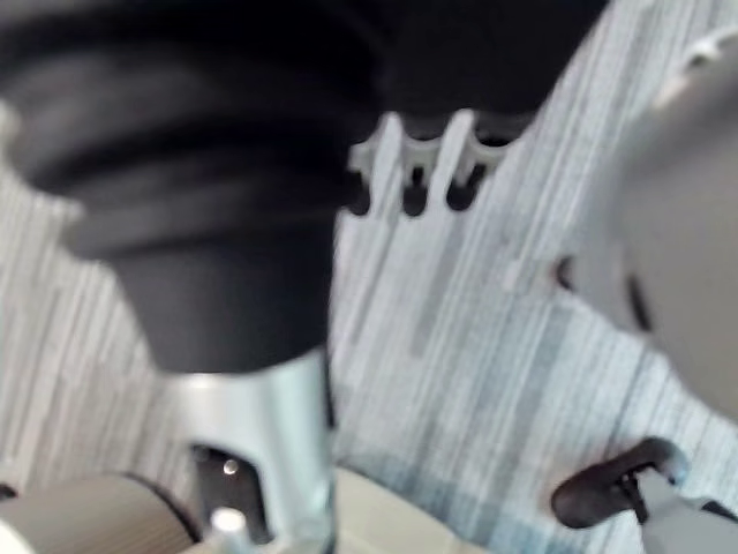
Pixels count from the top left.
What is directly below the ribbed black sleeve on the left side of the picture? A shiny silver metal piece is directly below the black sleeve.
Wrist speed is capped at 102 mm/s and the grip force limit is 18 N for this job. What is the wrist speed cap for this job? The wrist speed is capped at 102 mm/s.
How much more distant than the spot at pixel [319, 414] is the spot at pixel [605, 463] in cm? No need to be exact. roughly 41 cm
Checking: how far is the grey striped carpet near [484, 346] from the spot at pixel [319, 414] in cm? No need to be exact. roughly 51 cm
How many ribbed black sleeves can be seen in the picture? There is one ribbed black sleeve.
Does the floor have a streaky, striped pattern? Yes, it does.
